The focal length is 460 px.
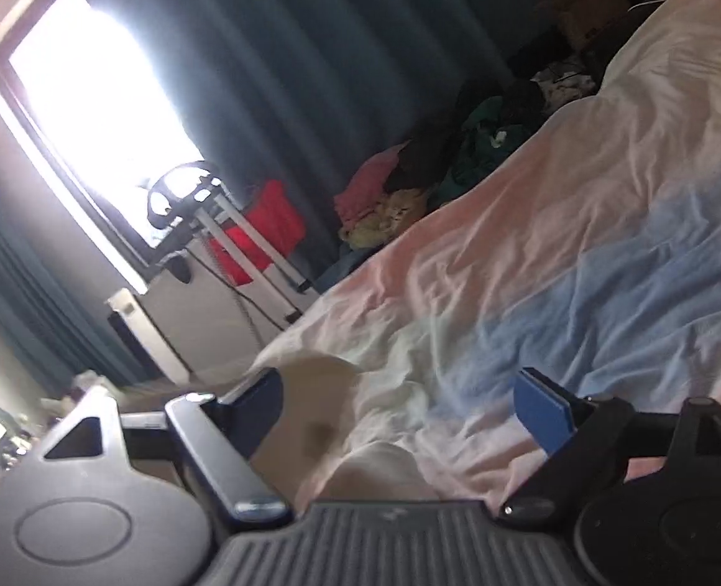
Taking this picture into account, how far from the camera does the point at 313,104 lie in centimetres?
160.2

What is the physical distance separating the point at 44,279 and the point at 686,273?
221.3 cm

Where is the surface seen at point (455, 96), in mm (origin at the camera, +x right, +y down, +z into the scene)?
(349, -734, 1591)

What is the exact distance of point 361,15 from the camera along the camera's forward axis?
1.482 metres

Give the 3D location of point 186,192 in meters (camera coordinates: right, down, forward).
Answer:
(-0.513, -0.287, 1.268)

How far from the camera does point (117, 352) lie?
190.9 centimetres

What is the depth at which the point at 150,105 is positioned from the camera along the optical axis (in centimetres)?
169.8

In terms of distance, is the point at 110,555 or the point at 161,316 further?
the point at 161,316

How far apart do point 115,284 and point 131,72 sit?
93.3 centimetres

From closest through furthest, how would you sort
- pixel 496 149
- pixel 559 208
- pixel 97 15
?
1. pixel 559 208
2. pixel 496 149
3. pixel 97 15

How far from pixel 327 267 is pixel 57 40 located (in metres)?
1.645

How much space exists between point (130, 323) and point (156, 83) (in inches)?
36.97

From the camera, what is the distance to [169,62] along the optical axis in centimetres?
148.1

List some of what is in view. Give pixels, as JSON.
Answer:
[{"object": "bright window", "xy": [97, 116]}]

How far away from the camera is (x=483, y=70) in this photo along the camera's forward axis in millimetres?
1562

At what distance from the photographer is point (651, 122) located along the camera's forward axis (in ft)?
1.615

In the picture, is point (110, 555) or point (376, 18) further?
point (376, 18)

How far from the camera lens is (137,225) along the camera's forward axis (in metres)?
1.893
